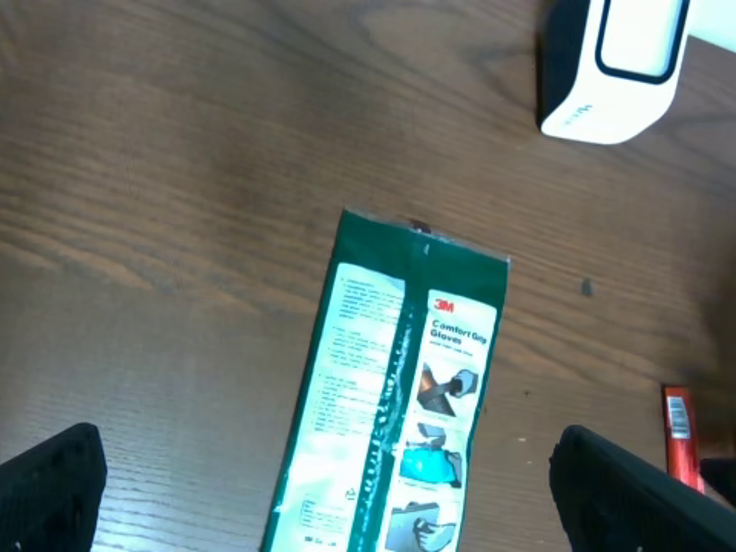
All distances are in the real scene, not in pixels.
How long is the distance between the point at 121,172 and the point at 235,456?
20.8 cm

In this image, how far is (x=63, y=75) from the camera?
32.6 cm

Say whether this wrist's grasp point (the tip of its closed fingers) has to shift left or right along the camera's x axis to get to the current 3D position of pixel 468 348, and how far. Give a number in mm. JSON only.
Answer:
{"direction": "right", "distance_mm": 82}

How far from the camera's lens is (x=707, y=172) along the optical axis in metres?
0.493

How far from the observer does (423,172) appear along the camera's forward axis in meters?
0.401

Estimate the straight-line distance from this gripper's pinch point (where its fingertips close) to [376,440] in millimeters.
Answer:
262

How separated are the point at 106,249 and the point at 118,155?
6.6 centimetres

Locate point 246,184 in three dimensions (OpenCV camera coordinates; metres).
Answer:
(-0.089, -0.066, 0.355)

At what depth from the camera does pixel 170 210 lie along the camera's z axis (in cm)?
33.6

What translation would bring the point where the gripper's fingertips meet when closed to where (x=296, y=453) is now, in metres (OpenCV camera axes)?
(-0.039, 0.085, 0.235)

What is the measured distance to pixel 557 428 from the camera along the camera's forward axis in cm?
40.4

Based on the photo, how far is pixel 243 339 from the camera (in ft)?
1.111

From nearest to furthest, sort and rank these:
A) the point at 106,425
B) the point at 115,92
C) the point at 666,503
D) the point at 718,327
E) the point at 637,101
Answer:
1. the point at 666,503
2. the point at 106,425
3. the point at 115,92
4. the point at 637,101
5. the point at 718,327

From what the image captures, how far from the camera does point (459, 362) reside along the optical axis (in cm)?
37.0

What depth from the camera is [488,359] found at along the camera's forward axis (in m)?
0.384

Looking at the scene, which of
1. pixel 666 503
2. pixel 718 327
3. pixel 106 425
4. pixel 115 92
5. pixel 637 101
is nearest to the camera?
pixel 666 503

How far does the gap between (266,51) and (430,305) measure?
0.230 metres

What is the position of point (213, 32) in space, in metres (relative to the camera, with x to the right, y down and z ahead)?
(-0.116, -0.183, 0.364)

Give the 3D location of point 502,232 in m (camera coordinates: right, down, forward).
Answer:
(0.107, -0.035, 0.414)

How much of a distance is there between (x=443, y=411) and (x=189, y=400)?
0.177 metres

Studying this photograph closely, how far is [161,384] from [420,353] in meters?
0.179

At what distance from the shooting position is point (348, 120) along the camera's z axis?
1.271 ft

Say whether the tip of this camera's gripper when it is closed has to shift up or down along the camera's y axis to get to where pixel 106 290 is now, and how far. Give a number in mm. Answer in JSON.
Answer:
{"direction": "up", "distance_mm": 24}

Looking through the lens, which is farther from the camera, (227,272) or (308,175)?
(308,175)

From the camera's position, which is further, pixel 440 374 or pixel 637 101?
pixel 637 101

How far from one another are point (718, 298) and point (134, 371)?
496mm

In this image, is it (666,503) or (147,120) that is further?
(147,120)
